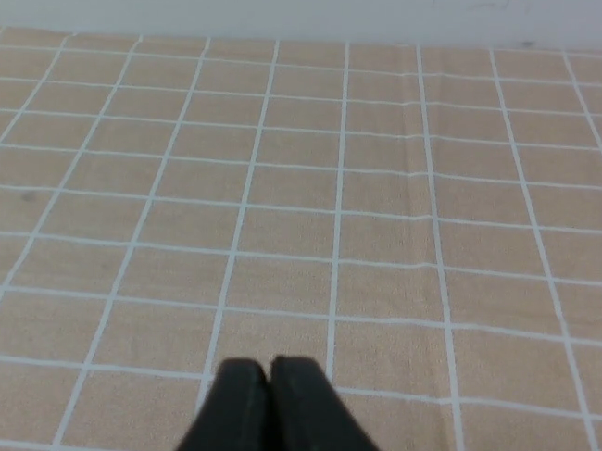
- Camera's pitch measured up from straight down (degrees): 53 deg
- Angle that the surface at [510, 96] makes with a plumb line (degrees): 90 deg
